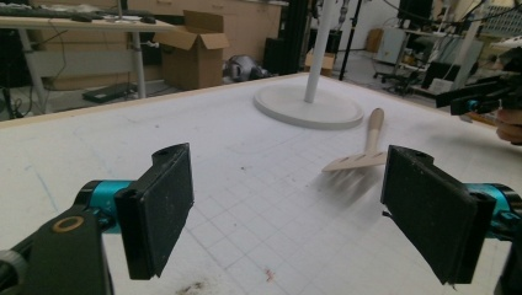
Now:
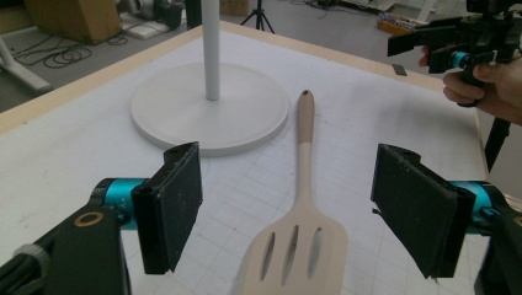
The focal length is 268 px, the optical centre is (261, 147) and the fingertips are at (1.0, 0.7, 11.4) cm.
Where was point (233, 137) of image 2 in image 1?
[321, 119]
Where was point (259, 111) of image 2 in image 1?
[341, 111]
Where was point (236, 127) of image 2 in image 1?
[324, 115]
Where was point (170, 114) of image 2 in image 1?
[279, 103]
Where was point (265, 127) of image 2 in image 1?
[344, 119]
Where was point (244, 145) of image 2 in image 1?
[329, 124]
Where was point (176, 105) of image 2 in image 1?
[283, 100]
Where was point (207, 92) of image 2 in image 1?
[305, 97]
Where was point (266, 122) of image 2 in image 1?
[345, 117]
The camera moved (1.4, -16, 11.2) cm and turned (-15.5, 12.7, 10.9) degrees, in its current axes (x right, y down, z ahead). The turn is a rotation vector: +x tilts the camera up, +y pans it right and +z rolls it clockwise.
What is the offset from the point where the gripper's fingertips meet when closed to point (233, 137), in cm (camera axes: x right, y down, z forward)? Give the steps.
Same point in image 1: (321, 119)
Lens distortion: small
Corrected for the turn = (321, 119) rotated by (15.5, -12.7, -10.9) degrees = (249, 37)
Parallax in y = 37 - 137 = -100 px
Pixels from centre = 37 - 147 = -110 px
Depth = (focal length × move down - pixels from centre × move ahead) / parallax = (268 × (-16) - (-110) × 11.2) / (-100) = (-4288 - (-1232)) / (-100) = -3056 / (-100) = 30.6 cm
Right of the camera = (x - centre x) × depth / focal length = (233 - 261) × 30.6 / 268 = -3.2 cm
Down from the camera = (y - centre y) × depth / focal length = (137 - 147) × 30.6 / 268 = -1.1 cm
Offset = (right, down, depth) - fingertips = (-3.2, -1.1, 30.6) - (1.0, 0.7, 11.4) = (-4.2, -1.8, 19.2) cm
Between the fingers? no
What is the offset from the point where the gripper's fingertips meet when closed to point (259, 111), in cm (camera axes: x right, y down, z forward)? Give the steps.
Same point in image 1: (341, 111)
Lens distortion: small
Corrected for the turn = (341, 111) rotated by (15.5, -12.7, -10.9) degrees = (268, 26)
Parallax in y = 26 - 111 = -85 px
Pixels from centre = 26 - 147 = -121 px
Depth = (focal length × move down - pixels from centre × move ahead) / parallax = (268 × (-16) - (-121) × 11.2) / (-85) = (-4288 - (-1355.2)) / (-85) = -2932.8 / (-85) = 34.5 cm
Right of the camera = (x - centre x) × depth / focal length = (259 - 261) × 34.5 / 268 = -0.3 cm
Down from the camera = (y - centre y) × depth / focal length = (111 - 147) × 34.5 / 268 = -4.6 cm
Offset = (right, down, depth) - fingertips = (-0.3, -4.6, 34.5) - (1.0, 0.7, 11.4) = (-1.3, -5.3, 23.1) cm
Between the fingers? no
